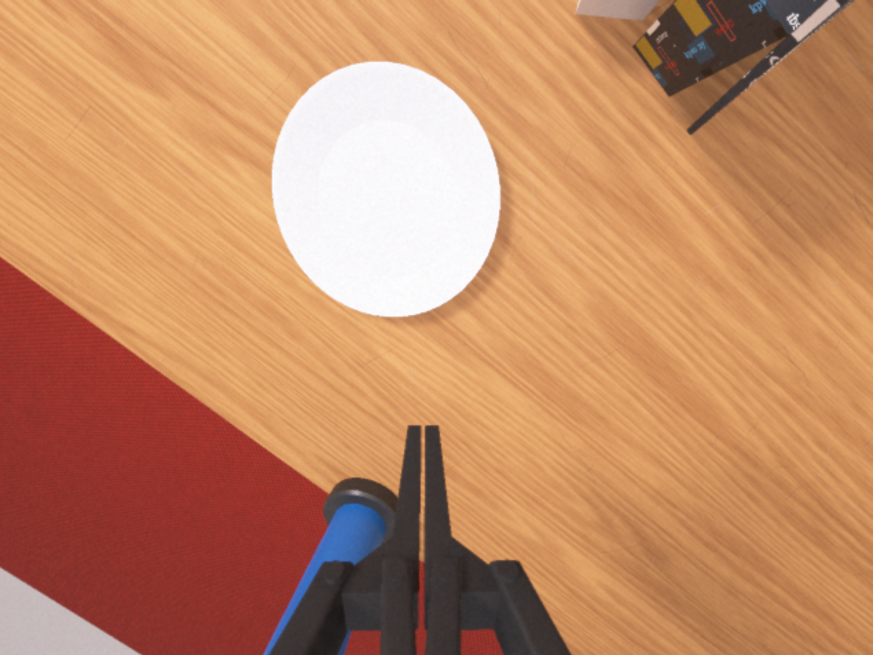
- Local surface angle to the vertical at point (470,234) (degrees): 66
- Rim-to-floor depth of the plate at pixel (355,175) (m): 0.012
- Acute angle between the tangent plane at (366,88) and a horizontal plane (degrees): 24
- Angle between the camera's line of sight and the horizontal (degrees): 65
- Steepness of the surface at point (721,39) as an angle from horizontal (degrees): 90
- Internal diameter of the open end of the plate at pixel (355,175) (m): 0.165
